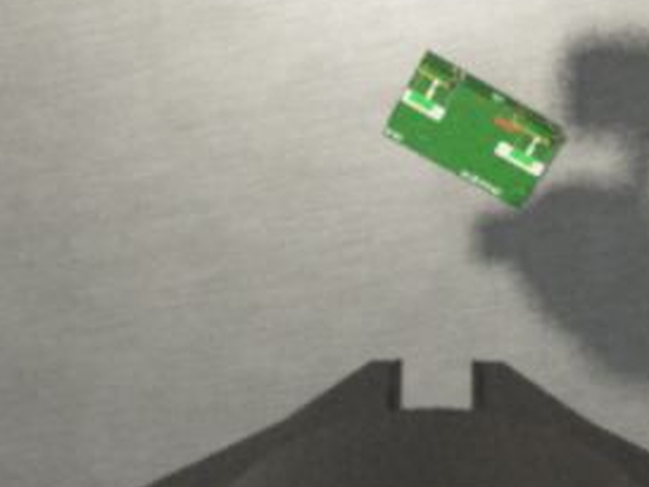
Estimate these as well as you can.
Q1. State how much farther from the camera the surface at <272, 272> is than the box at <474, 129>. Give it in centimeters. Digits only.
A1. 8.4

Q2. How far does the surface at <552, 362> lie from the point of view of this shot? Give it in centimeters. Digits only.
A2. 50.9

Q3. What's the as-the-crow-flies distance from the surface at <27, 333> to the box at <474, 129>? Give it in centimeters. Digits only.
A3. 29.9

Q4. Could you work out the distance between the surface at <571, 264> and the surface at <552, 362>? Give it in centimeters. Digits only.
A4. 6.3

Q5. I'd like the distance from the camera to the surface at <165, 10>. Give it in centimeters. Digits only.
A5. 46.7

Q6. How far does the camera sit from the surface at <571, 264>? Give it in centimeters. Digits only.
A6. 48.4

